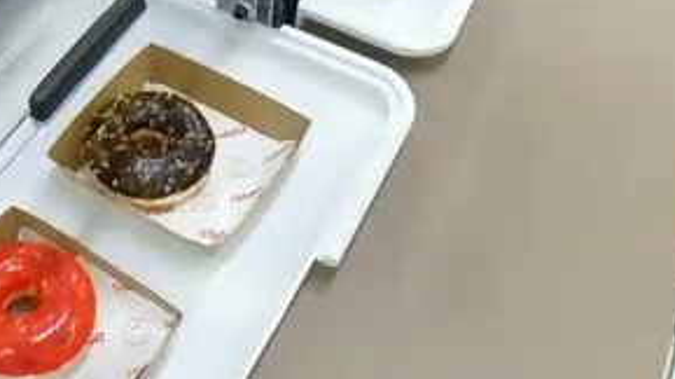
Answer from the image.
**In a Cartesian frame with y pointing up over the image, would subtracting the y of the red donut seen at (22, 307) from the y of the chocolate donut seen at (148, 143) give a positive or negative number?**
positive

**To put a marker next to the chocolate donut seen at (148, 143) on the side nearest the red donut seen at (22, 307), should it go on the left or right of the chocolate donut seen at (148, 143) in the photo?**
left

**After turning the image a quarter turn clockwise, would the chocolate donut seen at (148, 143) sit above or below the red donut seen at (22, 307)?**
below

